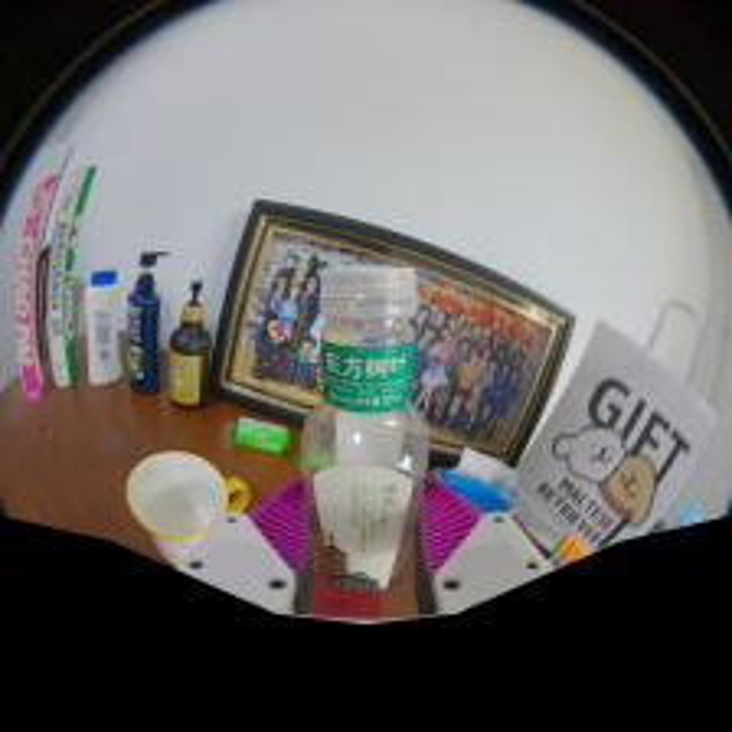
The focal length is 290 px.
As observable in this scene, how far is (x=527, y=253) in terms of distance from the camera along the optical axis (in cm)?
45.1

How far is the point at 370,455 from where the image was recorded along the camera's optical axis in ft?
0.325

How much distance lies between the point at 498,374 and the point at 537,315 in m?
0.132

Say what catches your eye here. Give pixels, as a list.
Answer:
- wooden table (83, 485)

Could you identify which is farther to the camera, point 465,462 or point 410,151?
point 410,151

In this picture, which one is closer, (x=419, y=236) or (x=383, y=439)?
(x=383, y=439)

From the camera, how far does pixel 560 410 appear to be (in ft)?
1.187

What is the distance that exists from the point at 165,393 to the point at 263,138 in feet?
1.657

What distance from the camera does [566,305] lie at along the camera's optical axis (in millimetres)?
482

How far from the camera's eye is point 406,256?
41.8 cm

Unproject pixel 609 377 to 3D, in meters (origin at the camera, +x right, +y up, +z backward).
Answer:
(0.347, -0.019, -0.295)

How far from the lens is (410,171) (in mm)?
411

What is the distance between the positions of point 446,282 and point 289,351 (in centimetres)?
27.6

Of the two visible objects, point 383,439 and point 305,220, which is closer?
point 383,439

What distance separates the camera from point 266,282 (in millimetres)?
427

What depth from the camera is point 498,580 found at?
56 millimetres

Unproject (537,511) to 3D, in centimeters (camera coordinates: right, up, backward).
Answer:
(28.1, -24.3, -36.1)

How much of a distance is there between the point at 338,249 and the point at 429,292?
16.0 centimetres
